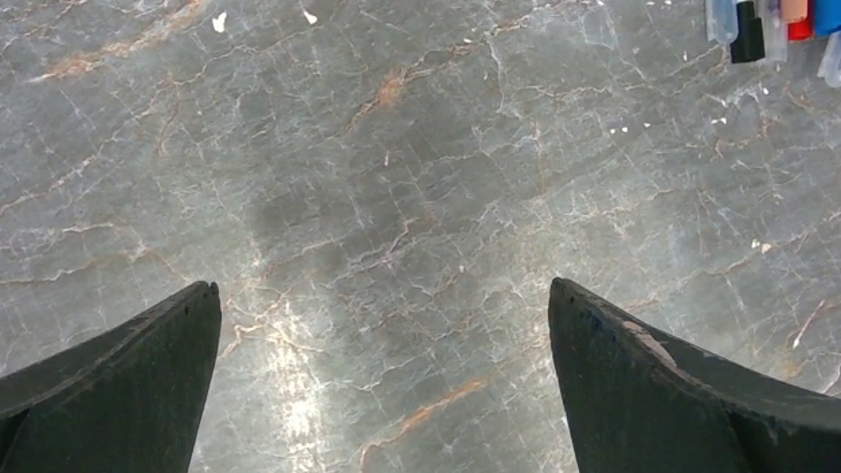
Left or right: which way must the jaws travel to line up with the pen near (837, 67)?
Answer:
right
What's the forward offset of the pen near (837, 67) from the fingertips along the tool axis? Use centimeters.
Answer:
about 18.8 cm
